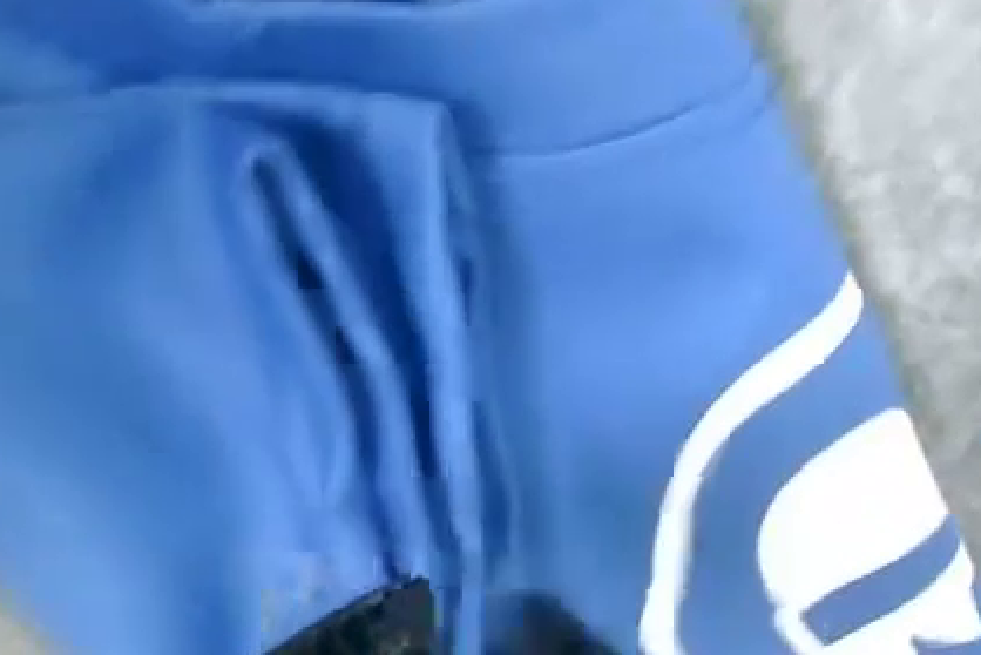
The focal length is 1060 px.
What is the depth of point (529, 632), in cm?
12.3
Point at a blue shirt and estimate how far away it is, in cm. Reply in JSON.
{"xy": [90, 346], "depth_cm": 15.0}
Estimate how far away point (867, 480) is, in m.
0.17
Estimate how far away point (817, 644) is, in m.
0.18
